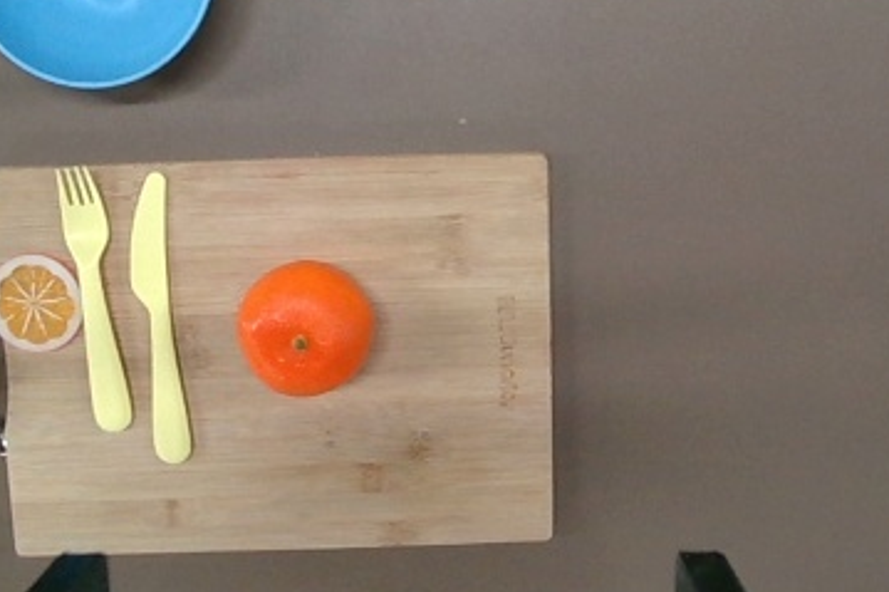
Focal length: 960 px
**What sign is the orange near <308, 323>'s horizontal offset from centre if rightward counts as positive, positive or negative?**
Negative

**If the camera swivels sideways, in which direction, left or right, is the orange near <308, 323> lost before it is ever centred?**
Right

